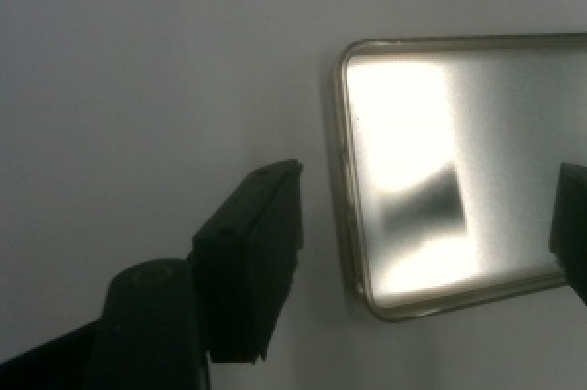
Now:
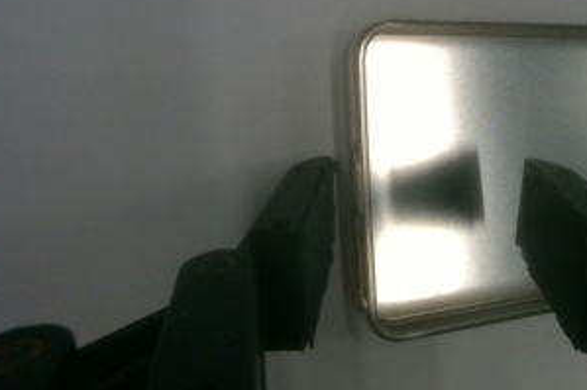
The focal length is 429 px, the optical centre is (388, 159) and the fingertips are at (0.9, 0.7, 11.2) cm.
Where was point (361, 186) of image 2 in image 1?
[351, 184]
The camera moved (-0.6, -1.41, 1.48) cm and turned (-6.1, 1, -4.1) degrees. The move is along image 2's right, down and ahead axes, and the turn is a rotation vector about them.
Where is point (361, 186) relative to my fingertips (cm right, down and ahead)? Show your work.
In image 1: (351, 184)
Lens distortion: small
Corrected for the turn = (351, 184) rotated by (6.1, -1, 4.1) degrees = (343, 135)
Disparity in y = 135 - 186 = -51 px
Pixels from centre = 135 - 159 = -24 px
Depth = (focal length · move down - pixels from centre · move ahead) / disparity = (429 · (-1.41) - (-24) · 1.48) / (-51) = (-604.89 - (-35.52)) / (-51) = -569.37 / (-51) = 11.2 cm
Right of the camera = (x - centre x) · depth / focal length = (361 - 388) · 11.2 / 429 = -0.7 cm
Down from the camera = (y - centre y) · depth / focal length = (186 - 159) · 11.2 / 429 = 0.7 cm
Offset = (right, down, depth) - fingertips = (-0.7, 0.7, 11.2) - (0.9, 0.7, 11.2) = (-1.6, 0.0, 0.0) cm
Is that point where the fingertips would close? yes
